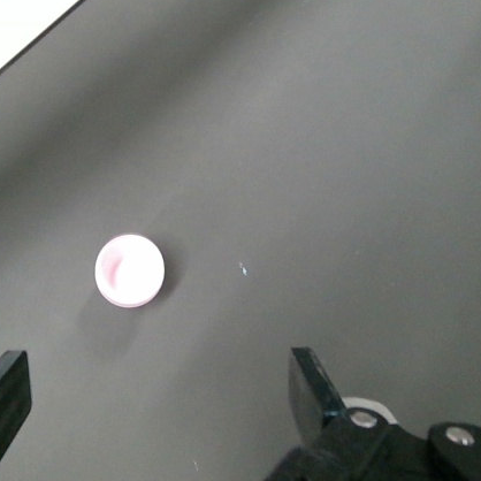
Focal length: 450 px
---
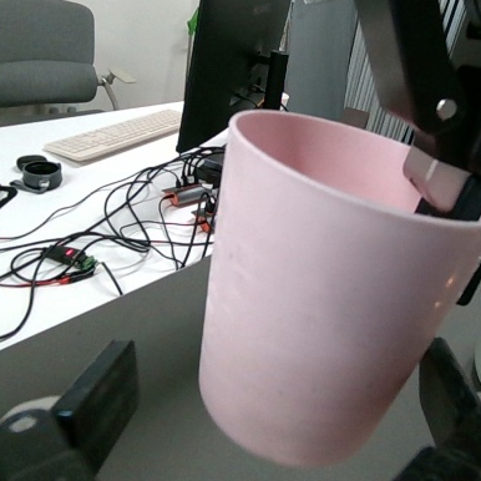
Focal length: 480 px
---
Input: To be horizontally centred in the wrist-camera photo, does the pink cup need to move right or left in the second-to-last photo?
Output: Right
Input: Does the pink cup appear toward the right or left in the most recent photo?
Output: Right
